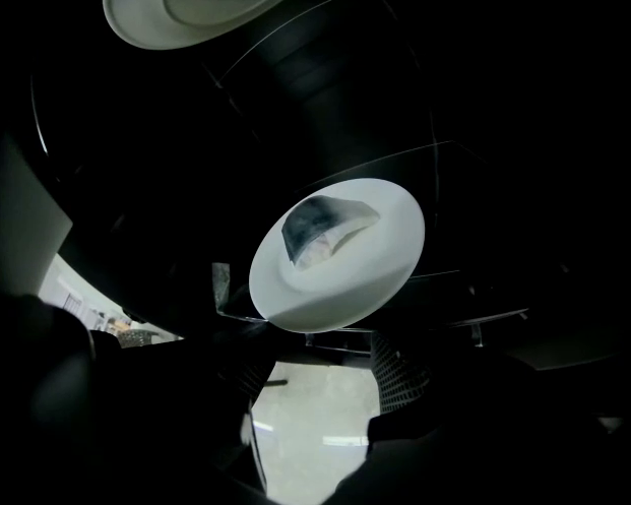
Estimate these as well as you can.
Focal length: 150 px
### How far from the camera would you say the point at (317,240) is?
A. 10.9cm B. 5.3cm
A

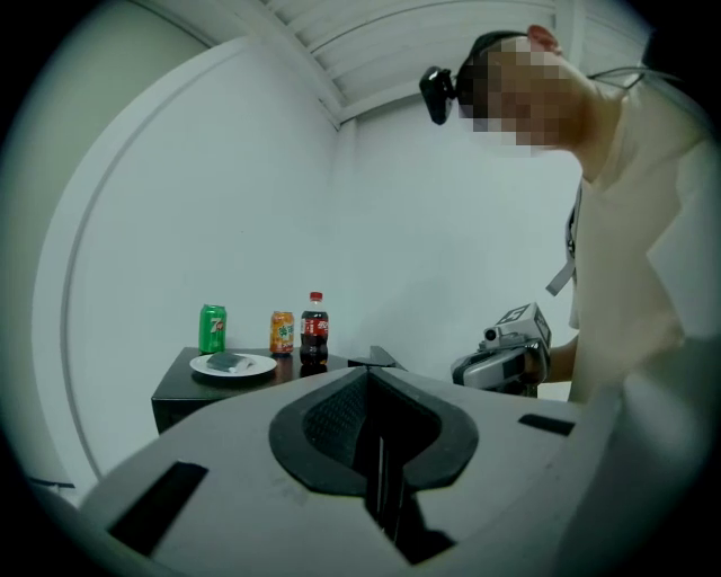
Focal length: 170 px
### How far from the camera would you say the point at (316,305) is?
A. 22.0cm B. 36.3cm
B

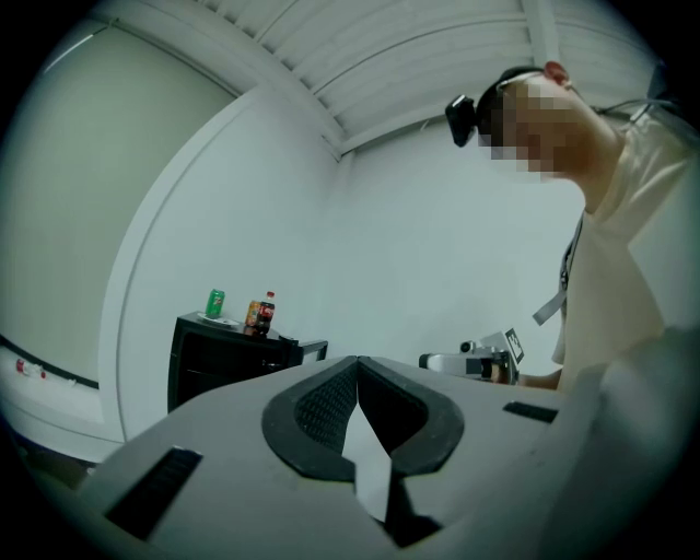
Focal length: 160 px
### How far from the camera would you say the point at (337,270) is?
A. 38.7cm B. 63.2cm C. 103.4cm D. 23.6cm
C

